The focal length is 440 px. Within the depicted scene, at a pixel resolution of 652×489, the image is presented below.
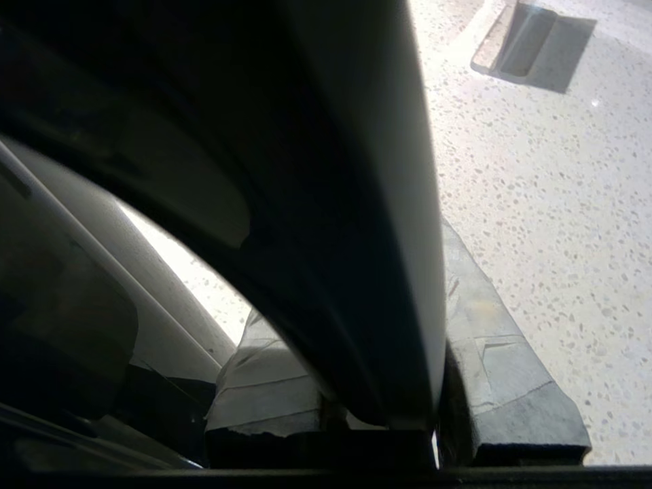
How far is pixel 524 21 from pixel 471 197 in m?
0.213

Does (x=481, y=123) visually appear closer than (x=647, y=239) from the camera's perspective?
No

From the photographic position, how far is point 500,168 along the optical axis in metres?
0.301

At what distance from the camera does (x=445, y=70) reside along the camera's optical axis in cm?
35.8

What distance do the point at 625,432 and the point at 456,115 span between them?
0.749 ft

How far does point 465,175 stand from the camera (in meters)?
0.299

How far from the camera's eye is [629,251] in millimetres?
261

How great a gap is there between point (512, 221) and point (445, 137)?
0.082 metres

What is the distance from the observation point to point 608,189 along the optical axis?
11.26 inches

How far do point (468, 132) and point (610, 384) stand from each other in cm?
18.8

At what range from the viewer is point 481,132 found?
31.9 centimetres

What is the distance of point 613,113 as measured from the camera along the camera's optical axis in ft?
1.058

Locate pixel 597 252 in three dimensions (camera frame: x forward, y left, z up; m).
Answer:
(0.262, -0.164, -0.005)

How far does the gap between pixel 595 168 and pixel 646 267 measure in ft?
0.254

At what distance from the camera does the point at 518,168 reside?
0.983ft

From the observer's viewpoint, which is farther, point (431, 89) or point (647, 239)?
point (431, 89)

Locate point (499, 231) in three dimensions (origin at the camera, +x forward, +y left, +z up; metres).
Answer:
(0.273, -0.108, 0.008)

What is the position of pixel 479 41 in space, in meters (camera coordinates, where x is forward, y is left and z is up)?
(0.376, -0.133, 0.175)

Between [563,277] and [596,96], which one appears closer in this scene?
[563,277]

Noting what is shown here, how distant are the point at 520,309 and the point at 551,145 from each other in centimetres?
13.3

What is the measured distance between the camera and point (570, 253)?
26.2 centimetres
